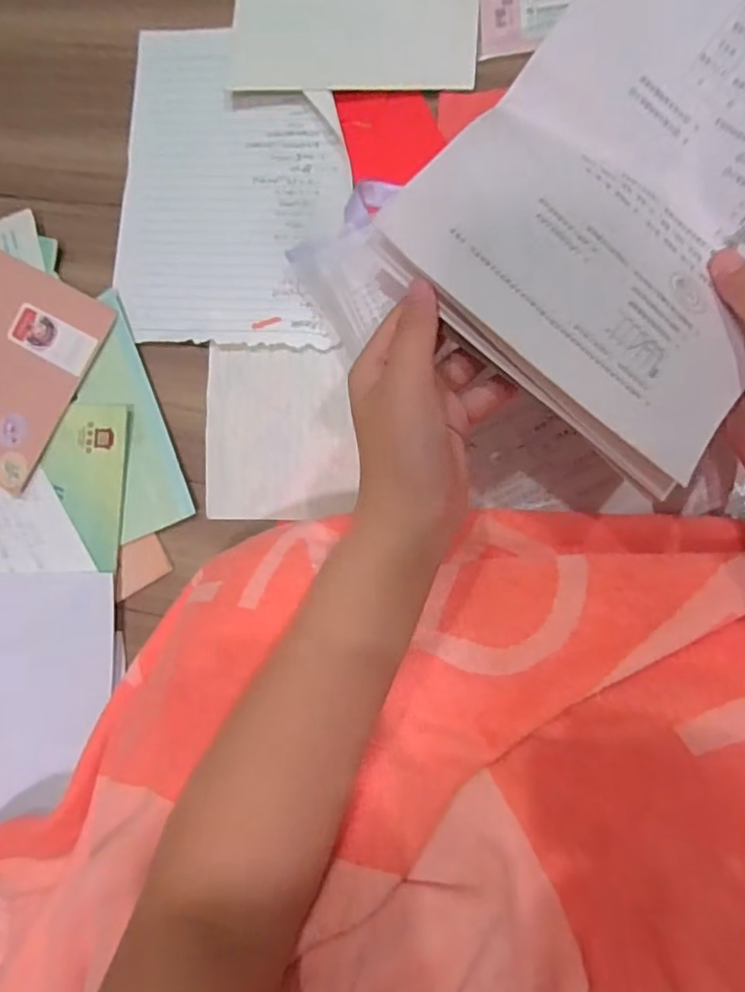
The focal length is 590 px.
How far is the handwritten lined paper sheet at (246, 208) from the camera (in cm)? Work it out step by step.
Edge pixels: (228, 28), (228, 346)
Actual size ~ 27.5 cm
Size in the image = 346 - 28 = 318 px
Distance = focal length * actual size / size in the image = 590 * 27.5 / 318 = 51.0 cm
